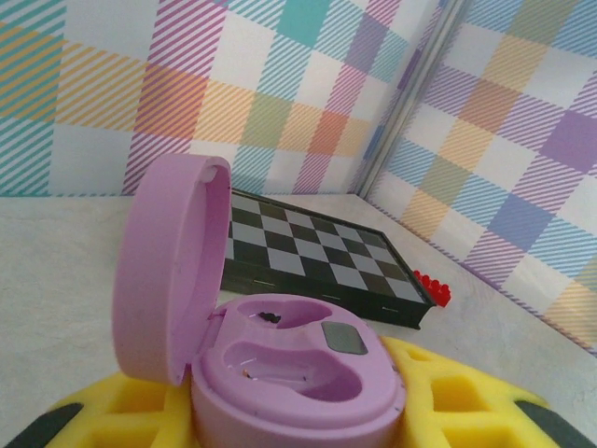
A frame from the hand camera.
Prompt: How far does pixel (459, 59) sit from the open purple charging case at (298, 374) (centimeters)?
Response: 88.8 centimeters

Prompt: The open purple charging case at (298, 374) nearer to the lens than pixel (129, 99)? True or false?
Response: true

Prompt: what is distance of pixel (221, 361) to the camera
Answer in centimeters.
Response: 6.3 centimeters

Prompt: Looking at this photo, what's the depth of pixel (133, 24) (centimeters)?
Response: 39.9 centimeters

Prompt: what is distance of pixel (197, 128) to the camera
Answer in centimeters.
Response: 52.5 centimeters

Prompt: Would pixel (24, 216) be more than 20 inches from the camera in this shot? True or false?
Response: false

